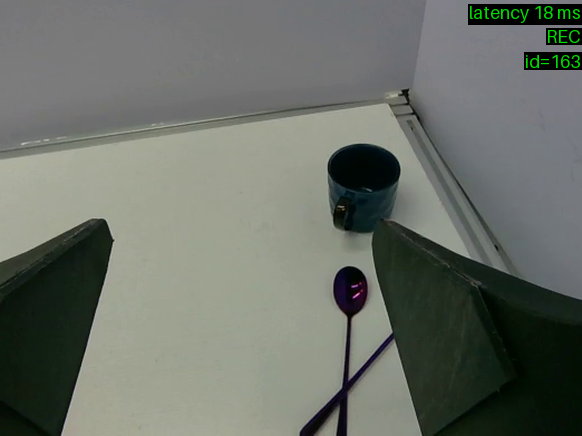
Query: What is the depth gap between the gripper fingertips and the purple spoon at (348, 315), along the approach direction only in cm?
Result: 11.8 centimetres
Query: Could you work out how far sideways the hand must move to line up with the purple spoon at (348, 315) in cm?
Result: right by 12.4 centimetres
